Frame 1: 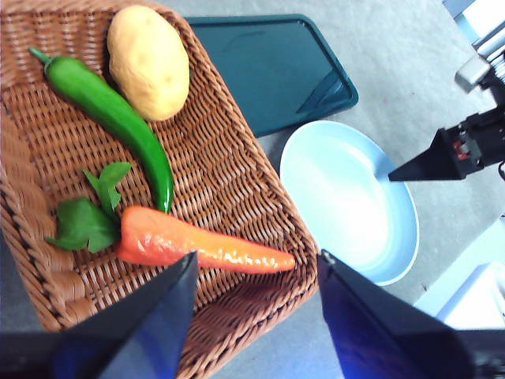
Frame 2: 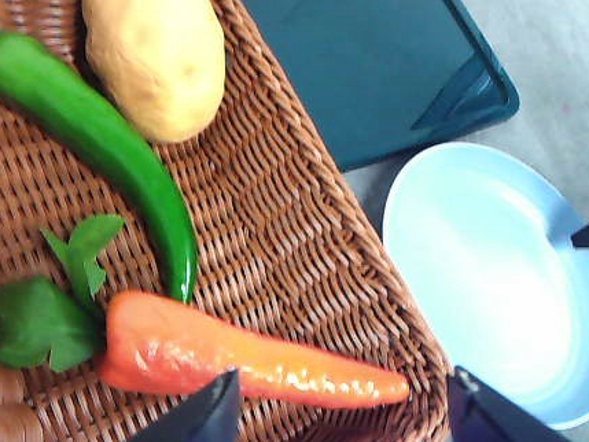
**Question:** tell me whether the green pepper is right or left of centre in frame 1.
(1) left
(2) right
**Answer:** (1)

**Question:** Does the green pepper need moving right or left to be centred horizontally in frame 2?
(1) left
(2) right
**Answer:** (2)

